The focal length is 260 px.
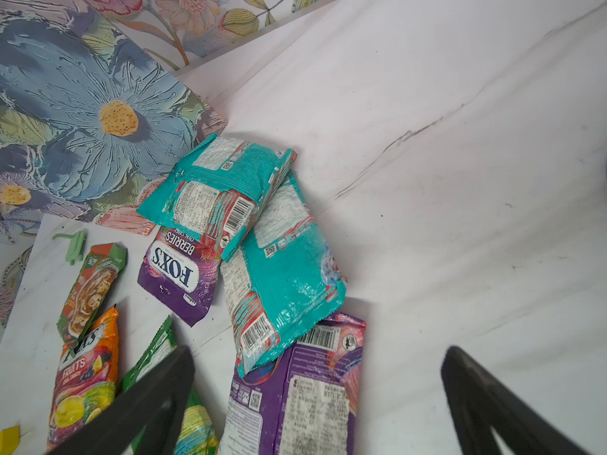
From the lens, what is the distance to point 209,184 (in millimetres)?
283

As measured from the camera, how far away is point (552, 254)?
0.172 m

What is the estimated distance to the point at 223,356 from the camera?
0.290m

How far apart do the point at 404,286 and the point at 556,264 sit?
0.337ft

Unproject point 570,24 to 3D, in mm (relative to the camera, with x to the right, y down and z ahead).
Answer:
(222, -158, 193)

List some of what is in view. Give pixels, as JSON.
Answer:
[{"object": "tiny yellow cube", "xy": [6, 437]}]

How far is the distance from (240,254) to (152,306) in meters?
0.189

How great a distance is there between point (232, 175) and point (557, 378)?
30.3 cm

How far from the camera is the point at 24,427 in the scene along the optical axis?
0.446m

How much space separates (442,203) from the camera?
0.214 m

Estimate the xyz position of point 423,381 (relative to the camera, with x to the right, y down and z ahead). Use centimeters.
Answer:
(9.2, 10.9, 19.5)

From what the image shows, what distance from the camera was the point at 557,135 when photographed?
183 millimetres

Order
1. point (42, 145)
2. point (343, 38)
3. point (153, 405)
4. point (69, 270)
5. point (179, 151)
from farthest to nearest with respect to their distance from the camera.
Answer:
point (69, 270) → point (179, 151) → point (343, 38) → point (42, 145) → point (153, 405)

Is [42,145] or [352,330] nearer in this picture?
[352,330]

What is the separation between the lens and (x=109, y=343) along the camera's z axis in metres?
0.358

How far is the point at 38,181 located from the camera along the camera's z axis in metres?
0.283

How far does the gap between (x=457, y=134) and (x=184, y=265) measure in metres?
0.316

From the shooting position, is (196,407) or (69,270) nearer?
(196,407)
